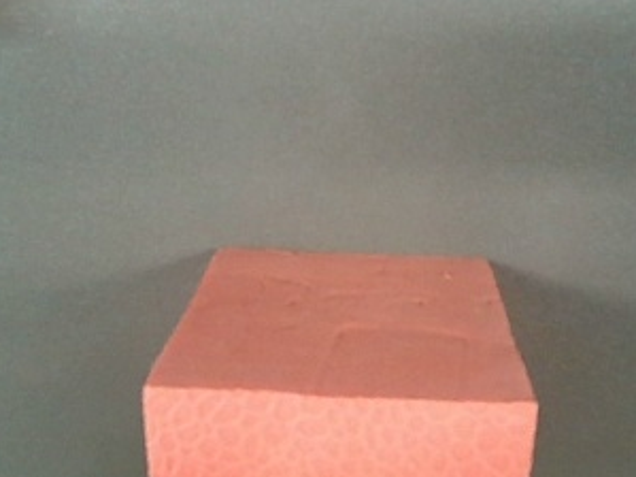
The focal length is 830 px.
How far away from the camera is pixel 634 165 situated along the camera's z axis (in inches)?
6.62

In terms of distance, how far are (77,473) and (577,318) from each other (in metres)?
0.125

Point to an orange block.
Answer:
[337,475]

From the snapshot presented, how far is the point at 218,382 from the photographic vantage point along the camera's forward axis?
125 millimetres

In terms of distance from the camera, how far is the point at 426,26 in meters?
0.164

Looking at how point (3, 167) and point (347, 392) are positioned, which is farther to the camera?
point (3, 167)

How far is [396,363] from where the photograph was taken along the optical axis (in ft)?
0.433

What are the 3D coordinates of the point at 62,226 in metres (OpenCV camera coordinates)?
(-0.056, -0.003, 0.185)

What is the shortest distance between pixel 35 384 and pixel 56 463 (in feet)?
0.070

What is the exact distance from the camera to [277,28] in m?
0.167

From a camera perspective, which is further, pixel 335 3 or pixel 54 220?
pixel 54 220

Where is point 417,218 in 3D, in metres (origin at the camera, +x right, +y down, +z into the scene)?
(0.022, -0.004, 0.176)

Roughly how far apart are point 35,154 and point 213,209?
1.56 inches

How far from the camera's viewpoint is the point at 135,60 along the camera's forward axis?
0.172 meters

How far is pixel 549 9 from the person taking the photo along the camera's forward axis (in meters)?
0.160

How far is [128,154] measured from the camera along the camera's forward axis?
178 millimetres

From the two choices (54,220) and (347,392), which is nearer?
(347,392)

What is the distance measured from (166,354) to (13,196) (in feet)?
0.230
